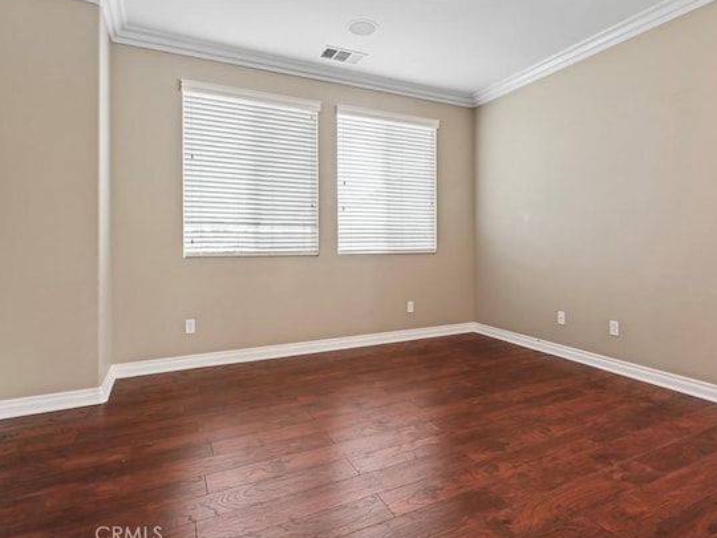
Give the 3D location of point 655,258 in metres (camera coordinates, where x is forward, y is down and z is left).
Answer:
(2.97, -0.08, -2.24)

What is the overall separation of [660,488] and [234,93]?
3.98 meters

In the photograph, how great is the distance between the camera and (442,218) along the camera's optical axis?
4758 mm

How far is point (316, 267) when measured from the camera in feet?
13.5

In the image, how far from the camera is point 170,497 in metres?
1.78

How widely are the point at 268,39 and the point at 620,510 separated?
387cm

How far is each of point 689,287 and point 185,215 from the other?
12.9ft

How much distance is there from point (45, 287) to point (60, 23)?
5.55ft

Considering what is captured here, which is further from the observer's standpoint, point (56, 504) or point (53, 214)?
point (53, 214)

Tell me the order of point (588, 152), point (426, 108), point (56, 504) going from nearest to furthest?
point (56, 504) → point (588, 152) → point (426, 108)

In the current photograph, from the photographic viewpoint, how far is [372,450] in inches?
83.7

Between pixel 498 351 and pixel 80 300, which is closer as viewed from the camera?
pixel 80 300

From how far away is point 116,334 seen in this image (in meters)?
3.42

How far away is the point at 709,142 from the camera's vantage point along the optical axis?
2.61 meters

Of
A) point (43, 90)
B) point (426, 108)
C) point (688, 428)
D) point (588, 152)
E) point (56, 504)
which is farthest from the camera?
point (426, 108)

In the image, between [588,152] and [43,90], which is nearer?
[43,90]

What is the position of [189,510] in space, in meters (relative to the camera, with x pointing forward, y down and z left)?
(1.68, 0.95, 0.66)

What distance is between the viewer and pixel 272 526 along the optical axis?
1.57 meters

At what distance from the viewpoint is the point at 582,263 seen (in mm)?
3579

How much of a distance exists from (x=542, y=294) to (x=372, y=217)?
190cm

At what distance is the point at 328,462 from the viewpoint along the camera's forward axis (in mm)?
2021

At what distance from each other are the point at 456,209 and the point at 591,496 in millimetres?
3570

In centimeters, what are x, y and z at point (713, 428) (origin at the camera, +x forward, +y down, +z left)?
(223, 90, -202)
